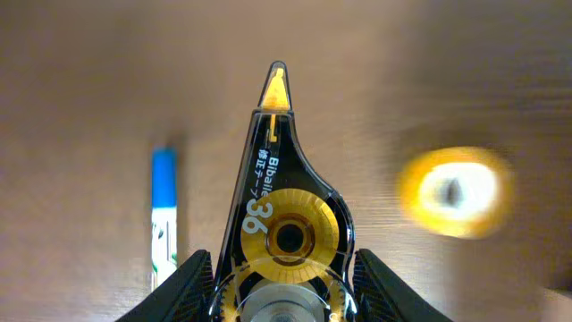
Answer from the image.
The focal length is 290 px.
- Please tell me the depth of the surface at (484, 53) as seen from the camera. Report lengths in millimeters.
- About 202 millimeters.
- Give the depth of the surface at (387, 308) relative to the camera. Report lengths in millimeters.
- About 65 millimeters.
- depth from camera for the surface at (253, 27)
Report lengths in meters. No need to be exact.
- About 0.21 meters.
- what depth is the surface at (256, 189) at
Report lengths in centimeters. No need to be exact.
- About 8 centimeters.
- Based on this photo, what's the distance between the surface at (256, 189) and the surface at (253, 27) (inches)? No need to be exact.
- About 6 inches.
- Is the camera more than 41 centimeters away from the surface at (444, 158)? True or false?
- False.
